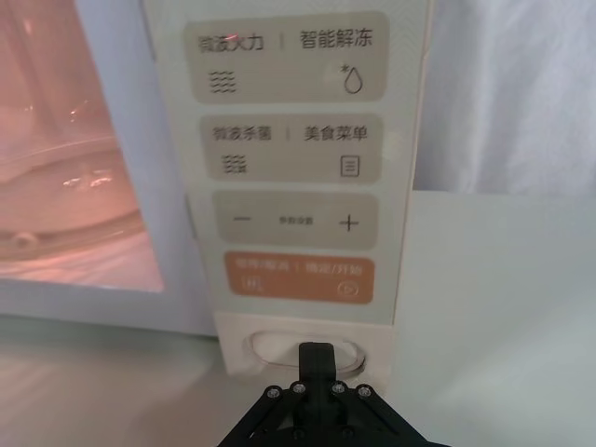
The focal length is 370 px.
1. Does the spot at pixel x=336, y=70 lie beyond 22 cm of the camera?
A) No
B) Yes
A) No
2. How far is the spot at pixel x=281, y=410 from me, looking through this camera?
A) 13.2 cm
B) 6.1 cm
A) 13.2 cm
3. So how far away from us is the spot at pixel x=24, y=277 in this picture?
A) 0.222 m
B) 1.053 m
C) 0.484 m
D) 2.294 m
A) 0.222 m
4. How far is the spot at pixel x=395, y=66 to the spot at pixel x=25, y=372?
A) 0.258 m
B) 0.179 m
A) 0.258 m
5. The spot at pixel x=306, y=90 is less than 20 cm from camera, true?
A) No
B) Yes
B) Yes
